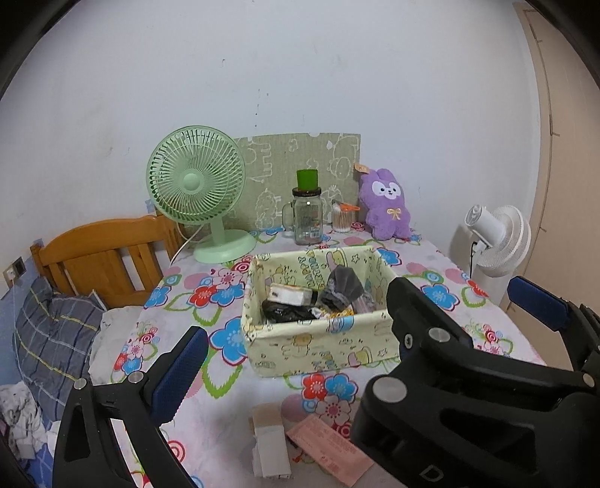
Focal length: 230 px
What's the range from the camera to the surface at (291, 396)? 247 millimetres
Let me know the depth of the surface at (206, 77). 452 millimetres
Between the surface at (285, 382) and the surface at (411, 157), how far is it? 733 millimetres
